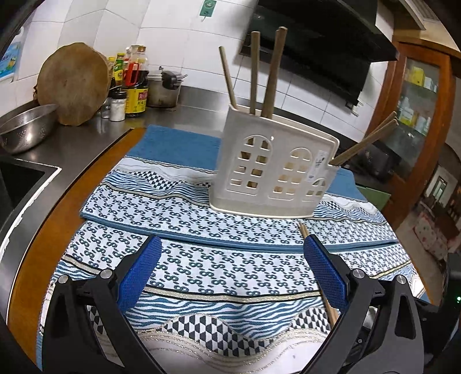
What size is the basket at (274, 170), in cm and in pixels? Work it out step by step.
Real size: about 15.6 cm
Opposite edges: (264, 217), (288, 119)
Size in the image = sqrt((288 - 264)^2 + (217 - 119)^2) = 101 px
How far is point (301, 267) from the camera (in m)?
0.204
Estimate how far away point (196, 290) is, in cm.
15.2
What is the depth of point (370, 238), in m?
0.280
